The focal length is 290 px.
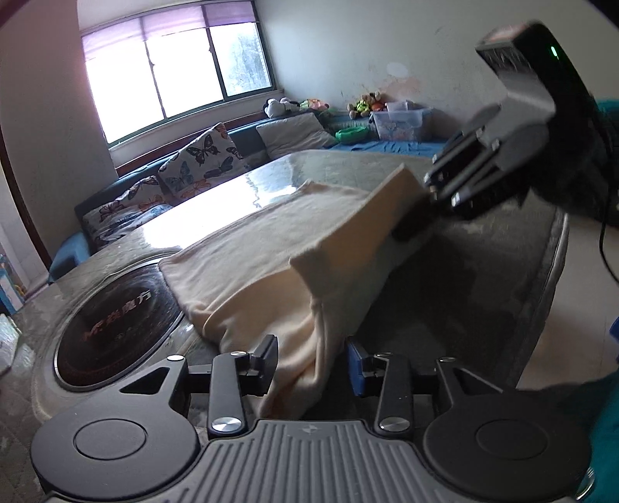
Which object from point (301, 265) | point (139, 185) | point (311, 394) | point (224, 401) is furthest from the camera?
point (139, 185)

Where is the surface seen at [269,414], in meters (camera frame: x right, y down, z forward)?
(-0.022, 0.076, 0.139)

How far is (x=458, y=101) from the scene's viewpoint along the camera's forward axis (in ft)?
5.204

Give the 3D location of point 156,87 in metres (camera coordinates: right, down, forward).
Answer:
(-1.514, -1.825, 2.081)

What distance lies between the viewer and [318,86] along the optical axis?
8.047 feet

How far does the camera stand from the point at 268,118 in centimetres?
238.0

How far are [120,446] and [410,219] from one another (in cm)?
21.5

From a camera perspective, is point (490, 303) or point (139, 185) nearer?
point (490, 303)

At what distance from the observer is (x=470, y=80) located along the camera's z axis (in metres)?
1.417

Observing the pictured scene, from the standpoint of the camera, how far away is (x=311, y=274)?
17.2 centimetres

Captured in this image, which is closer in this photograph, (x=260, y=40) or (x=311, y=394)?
(x=311, y=394)

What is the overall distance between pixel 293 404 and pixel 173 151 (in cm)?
253.3

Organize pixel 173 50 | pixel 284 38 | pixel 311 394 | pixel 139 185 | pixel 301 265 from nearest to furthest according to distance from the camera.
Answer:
1. pixel 311 394
2. pixel 301 265
3. pixel 139 185
4. pixel 173 50
5. pixel 284 38

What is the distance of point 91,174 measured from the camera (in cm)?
151.2

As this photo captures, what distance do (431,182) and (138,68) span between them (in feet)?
10.094

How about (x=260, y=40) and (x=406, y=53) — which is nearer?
(x=406, y=53)

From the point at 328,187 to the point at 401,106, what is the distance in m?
1.851

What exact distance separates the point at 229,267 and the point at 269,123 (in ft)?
7.241

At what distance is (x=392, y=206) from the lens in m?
0.202

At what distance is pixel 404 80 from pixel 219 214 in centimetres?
213.6

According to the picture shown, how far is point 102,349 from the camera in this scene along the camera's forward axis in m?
0.241

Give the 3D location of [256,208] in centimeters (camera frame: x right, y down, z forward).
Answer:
(-8.8, -10.5, 45.6)

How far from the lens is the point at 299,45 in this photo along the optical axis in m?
2.249
